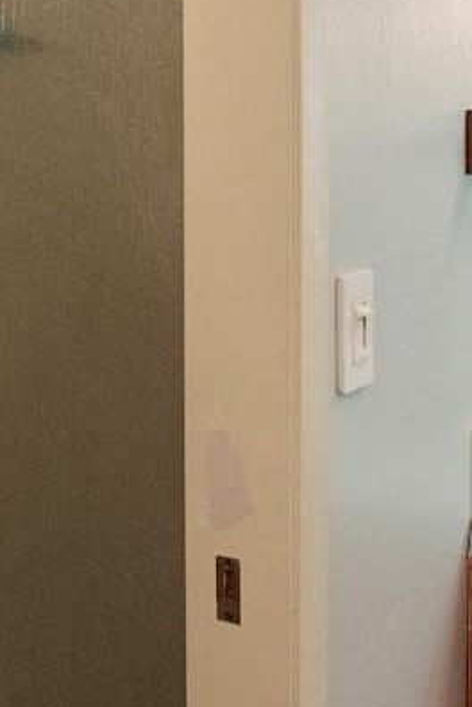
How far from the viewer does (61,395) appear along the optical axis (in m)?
1.38

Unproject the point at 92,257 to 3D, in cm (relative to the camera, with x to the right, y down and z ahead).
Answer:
(-19, -13, 132)

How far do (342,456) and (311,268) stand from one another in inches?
8.9

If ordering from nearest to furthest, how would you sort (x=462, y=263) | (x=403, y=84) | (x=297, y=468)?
(x=297, y=468) → (x=403, y=84) → (x=462, y=263)

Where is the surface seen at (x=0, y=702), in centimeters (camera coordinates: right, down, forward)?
(-34, 50, 150)

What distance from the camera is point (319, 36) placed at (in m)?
0.98

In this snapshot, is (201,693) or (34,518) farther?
(34,518)

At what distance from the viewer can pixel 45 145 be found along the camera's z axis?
1.34 metres

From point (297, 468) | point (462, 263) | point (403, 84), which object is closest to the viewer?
point (297, 468)

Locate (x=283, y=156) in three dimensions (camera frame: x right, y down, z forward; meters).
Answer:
(0.05, -0.19, 0.96)

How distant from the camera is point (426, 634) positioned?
1.37m

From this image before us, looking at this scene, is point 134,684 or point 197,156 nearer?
point 197,156

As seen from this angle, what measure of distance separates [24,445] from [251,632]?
511mm

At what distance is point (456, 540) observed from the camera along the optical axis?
146 centimetres

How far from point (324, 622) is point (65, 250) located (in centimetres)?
59

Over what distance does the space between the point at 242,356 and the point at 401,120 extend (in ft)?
1.27

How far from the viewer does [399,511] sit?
1.26 m

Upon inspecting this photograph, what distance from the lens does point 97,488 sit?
53.4 inches

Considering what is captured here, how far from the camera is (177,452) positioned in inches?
50.4

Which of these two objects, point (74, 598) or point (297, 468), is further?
point (74, 598)

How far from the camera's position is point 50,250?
1359 millimetres

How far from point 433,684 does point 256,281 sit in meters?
0.69

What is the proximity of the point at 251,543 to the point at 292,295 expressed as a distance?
254 mm
